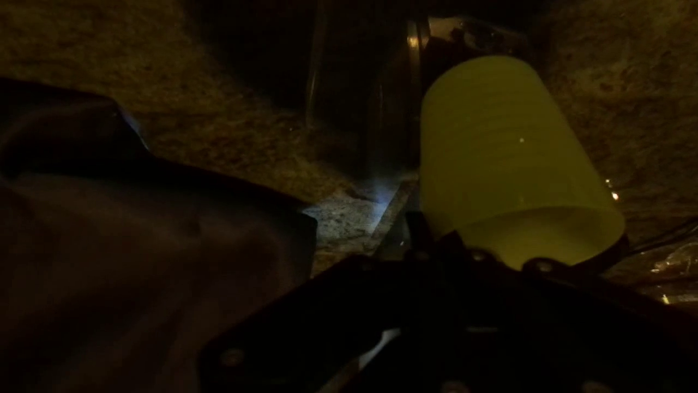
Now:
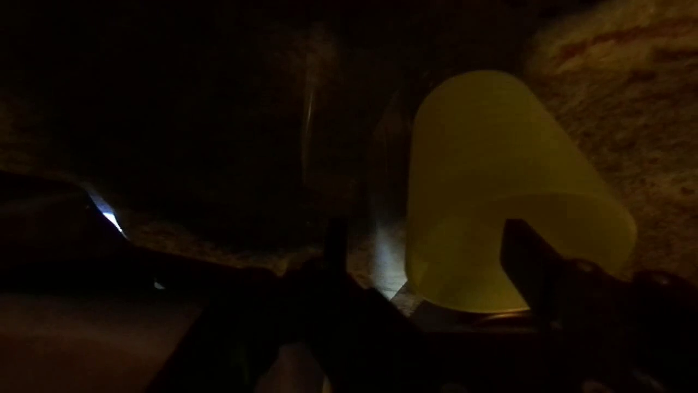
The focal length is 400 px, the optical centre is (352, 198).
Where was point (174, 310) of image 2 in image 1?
[186, 202]
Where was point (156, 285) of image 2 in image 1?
[171, 183]
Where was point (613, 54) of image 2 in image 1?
out of view
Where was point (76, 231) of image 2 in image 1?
[107, 135]
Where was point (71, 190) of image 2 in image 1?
[102, 101]
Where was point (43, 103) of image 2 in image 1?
[79, 21]
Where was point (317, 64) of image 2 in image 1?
out of view
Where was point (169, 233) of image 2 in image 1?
[181, 143]
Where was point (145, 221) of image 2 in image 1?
[161, 131]
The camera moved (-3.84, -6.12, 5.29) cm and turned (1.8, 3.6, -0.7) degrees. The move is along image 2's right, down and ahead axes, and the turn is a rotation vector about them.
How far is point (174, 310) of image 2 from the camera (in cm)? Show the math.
In image 1: (186, 202)
Lens distortion: small
With the camera's turn undone = (186, 202) rotated by (-1.8, -3.6, 0.7) degrees = (155, 213)
Shift in y = 213 - 310 = -97 px
Pixels from centre = 213 - 198 = 15 px
Depth = (focal length × move down - pixels from centre × move ahead) / shift = (400 × (-6.12) - 15 × 5.29) / (-97) = (-2448 - 79.35) / (-97) = -2527.35 / (-97) = 26.1 cm
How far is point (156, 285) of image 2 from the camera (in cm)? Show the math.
In image 1: (171, 183)
Lens distortion: small
With the camera's turn undone = (171, 183) rotated by (-1.8, -3.6, 0.7) degrees = (140, 193)
Shift in y = 193 - 285 = -92 px
Pixels from centre = 193 - 198 = -5 px
Depth = (focal length × move down - pixels from centre × move ahead) / shift = (400 × (-6.12) - (-5) × 5.29) / (-92) = (-2448 - (-26.45)) / (-92) = -2421.55 / (-92) = 26.3 cm
